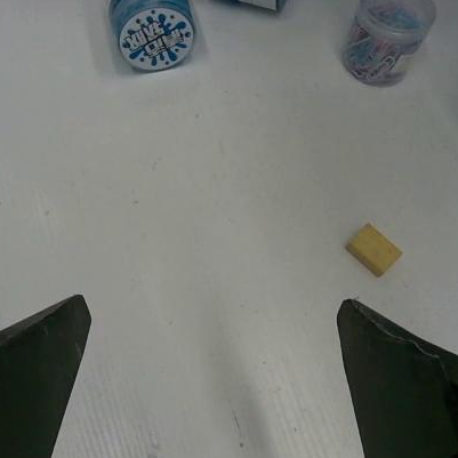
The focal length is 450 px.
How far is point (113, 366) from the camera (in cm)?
29.2
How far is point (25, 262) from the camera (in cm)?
31.6
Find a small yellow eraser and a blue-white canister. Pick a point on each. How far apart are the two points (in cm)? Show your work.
Small yellow eraser: pixel (371, 248), depth ≈ 31.0 cm
Blue-white canister: pixel (151, 14), depth ≈ 32.5 cm
Offset across the image ≈ 23.2 cm
Depth offset = 32.5 - 31.0 = 1.5 cm
Distance = √(offset across the image² + depth offset²) = √(23.2² + 1.5²) = 23.2 cm
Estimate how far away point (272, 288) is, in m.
0.312
